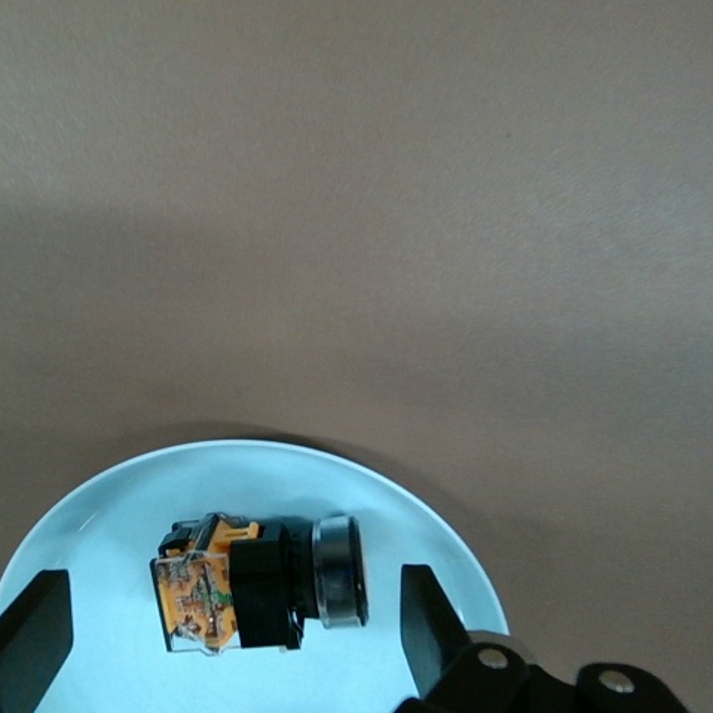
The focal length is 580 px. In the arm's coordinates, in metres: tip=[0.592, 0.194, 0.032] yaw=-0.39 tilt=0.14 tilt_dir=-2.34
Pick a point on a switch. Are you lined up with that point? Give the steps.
Switch: pixel (241, 587)
Where the gripper would land: (245, 545)
Offset right in the picture ≈ -0.001 m
Offset up in the picture ≈ -0.010 m
Picture right, in the arm's axes = (cos(yaw), sin(yaw)) = (cos(-0.39), sin(-0.39)) = (0.925, -0.380)
Picture up, in the arm's axes = (-sin(yaw), cos(yaw)) = (0.380, 0.925)
Move = offset right × picture right + offset up × picture up = -0.001 × (0.925, -0.380) + (-0.010) × (0.380, 0.925) = (-0.005, -0.009) m
New position = tip + move = (0.592, 0.194) + (-0.005, -0.009) = (0.587, 0.185) m
Distance to move = √((-0.005)² + (-0.009)²) = 0.010 m
Lined up (within 0.02 m)? 0.010 < 0.02, so yes
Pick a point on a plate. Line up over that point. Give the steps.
Plate: pixel (100, 542)
Where the gripper would land: (245, 545)
Offset right in the picture ≈ -0.055 m
Offset up in the picture ≈ -0.011 m
Picture right, in the arm's axes = (cos(yaw), sin(yaw)) = (cos(-0.39), sin(-0.39)) = (0.925, -0.380)
Picture up, in the arm's axes = (-sin(yaw), cos(yaw)) = (0.380, 0.925)
Move = offset right × picture right + offset up × picture up = -0.055 × (0.925, -0.380) + (-0.011) × (0.380, 0.925) = (-0.055, 0.011) m
New position = tip + move = (0.592, 0.194) + (-0.055, 0.011) = (0.537, 0.205) m
Distance to move = √((-0.055)² + 0.011²) = 0.056 m
Lined up already (within 0.02 m)? 0.056 ≥ 0.02, so no
